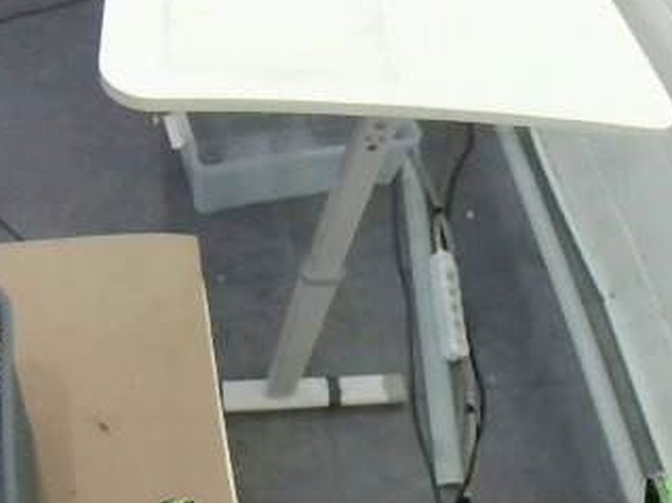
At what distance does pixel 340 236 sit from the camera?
101.8 centimetres

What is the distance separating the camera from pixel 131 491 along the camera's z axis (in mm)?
427

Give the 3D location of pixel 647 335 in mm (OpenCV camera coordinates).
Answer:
(665, 173, 1539)

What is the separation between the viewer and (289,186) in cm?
170.0

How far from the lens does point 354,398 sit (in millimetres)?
1488

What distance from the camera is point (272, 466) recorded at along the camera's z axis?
4.597 feet

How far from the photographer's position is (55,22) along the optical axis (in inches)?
77.71

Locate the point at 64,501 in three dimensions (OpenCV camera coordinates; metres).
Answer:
(-0.163, 0.141, 0.415)

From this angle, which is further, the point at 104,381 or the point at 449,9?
the point at 449,9

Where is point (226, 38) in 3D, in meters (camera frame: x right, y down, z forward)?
(-0.104, -0.196, 0.687)

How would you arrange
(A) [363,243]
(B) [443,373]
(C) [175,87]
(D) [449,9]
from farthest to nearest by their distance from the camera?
(A) [363,243] → (B) [443,373] → (D) [449,9] → (C) [175,87]

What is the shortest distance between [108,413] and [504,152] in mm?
1689

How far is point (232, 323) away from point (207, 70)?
3.128 ft

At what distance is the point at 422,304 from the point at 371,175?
0.761 metres

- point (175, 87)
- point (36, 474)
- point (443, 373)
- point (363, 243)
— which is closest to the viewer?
point (36, 474)

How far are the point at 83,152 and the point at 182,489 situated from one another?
4.711ft

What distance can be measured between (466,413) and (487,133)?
0.836m

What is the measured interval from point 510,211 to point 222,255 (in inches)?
28.67

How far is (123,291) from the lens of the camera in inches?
19.82

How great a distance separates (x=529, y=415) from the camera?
61.13 inches

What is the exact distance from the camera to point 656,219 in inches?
59.34

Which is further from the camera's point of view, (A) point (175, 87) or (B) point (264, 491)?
(B) point (264, 491)

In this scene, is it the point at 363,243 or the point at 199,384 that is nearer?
the point at 199,384
